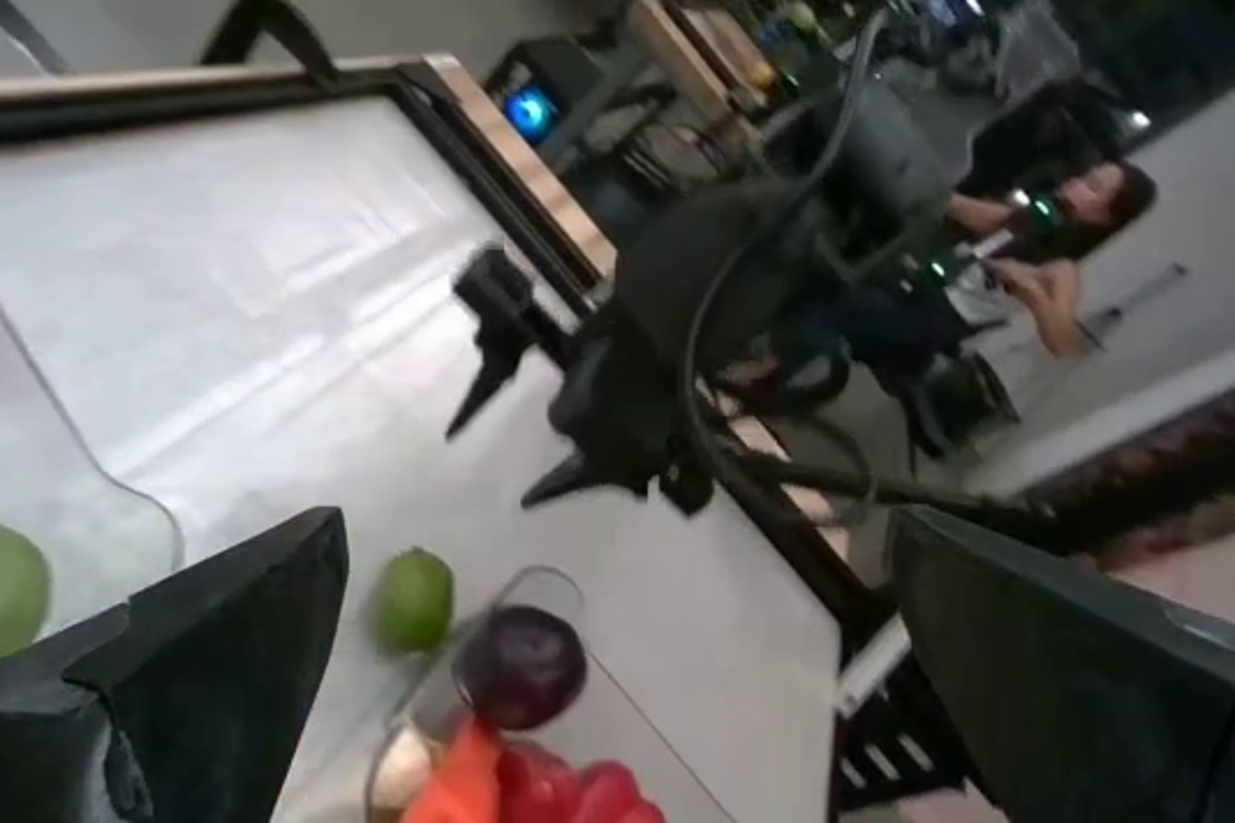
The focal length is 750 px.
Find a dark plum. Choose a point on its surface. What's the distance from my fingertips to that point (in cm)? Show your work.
Where the fingertips would meet: pixel (617, 545), depth ≈ 11.0 cm
Dark plum: pixel (523, 660), depth ≈ 35.3 cm
Ahead = object depth − fingertip depth = 35.3 − 11.0 = 24.3 cm
Right of the fingertips ≈ -2.2 cm
Down from the fingertips ≈ 9.7 cm
Distance = √(ahead² + right² + down²) = √(24.3² + (-2.2)² + 9.7²) = 26.3 cm
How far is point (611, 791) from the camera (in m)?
0.38
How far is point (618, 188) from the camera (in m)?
2.91
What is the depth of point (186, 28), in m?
2.09
